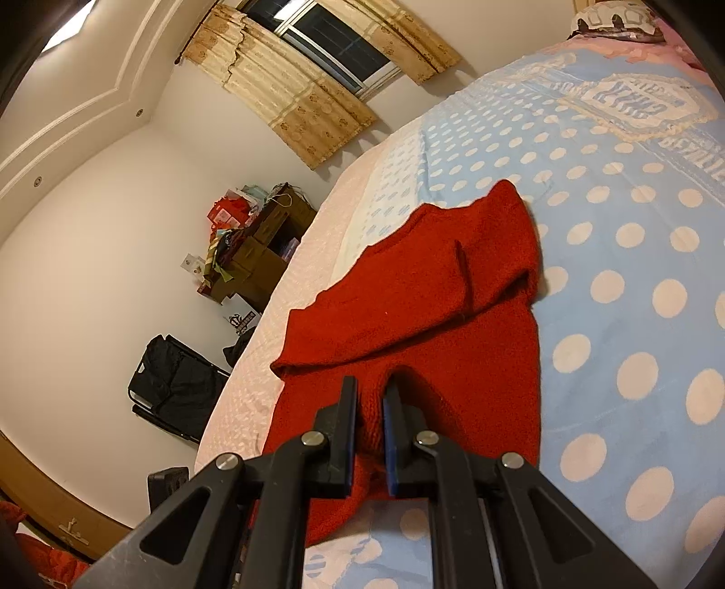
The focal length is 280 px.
In this photo, of the cluttered wooden cabinet at (263,244) and the black bag at (177,385), the one closer to the camera is the black bag.
The surface at (191,321) has a depth from the camera of 1.97 m.
The Euclidean distance from the cluttered wooden cabinet at (263,244) to the surface at (577,169) measures 2.15 m.
The distance between the lens and the surface at (222,131) is 2.10 m.
The depth of the surface at (414,179) is 0.59 m.
